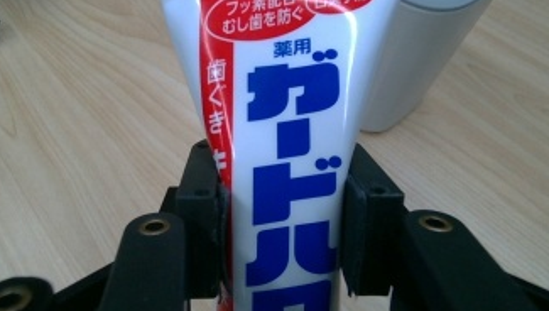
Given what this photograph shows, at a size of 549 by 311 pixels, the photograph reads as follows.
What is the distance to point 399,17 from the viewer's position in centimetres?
16.3

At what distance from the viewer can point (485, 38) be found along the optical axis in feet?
1.006

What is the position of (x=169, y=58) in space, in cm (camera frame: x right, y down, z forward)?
(-8.4, -7.7, 28.4)

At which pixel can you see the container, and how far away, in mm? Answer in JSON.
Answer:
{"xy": [428, 29], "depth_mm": 162}

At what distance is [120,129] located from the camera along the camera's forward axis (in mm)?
253

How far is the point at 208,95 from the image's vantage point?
0.075m

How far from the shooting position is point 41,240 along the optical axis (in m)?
0.216

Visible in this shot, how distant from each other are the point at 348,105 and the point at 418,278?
3.5 centimetres

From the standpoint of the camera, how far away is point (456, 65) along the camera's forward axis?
292 millimetres

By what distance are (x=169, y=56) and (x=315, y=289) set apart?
244 millimetres

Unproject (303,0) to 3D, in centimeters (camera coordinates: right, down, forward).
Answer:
(0.5, -3.0, 7.0)

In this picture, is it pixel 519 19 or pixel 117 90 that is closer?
pixel 117 90

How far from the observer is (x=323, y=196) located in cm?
8.2

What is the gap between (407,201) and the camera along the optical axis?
23.9cm

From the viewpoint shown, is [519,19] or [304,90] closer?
[304,90]

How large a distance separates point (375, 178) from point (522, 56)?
11.45 inches

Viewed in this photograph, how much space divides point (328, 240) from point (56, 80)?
0.888 feet

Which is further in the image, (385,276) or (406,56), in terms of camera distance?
(406,56)

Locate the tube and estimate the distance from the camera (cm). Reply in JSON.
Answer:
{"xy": [293, 164], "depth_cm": 7.9}
